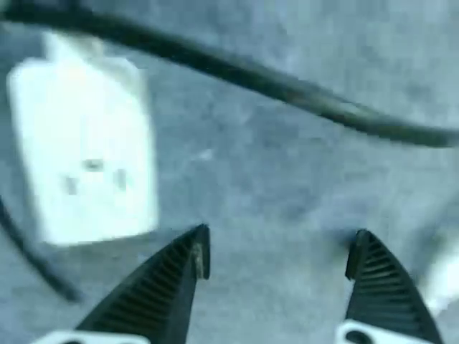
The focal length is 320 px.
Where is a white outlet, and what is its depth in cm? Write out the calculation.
Pixel: (85, 147)
Edges: (67, 35), (101, 240)
Size in the image = √((101 − 67)² + (240 − 35)²) = 208 px
Real size ≈ 6.8 cm
Depth = focal length × real size ÷ size in the image = 320 × 6.8 ÷ 208 = 10.5 cm
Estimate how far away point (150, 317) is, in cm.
8.2
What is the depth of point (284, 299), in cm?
12.7
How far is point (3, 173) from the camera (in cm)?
10.8
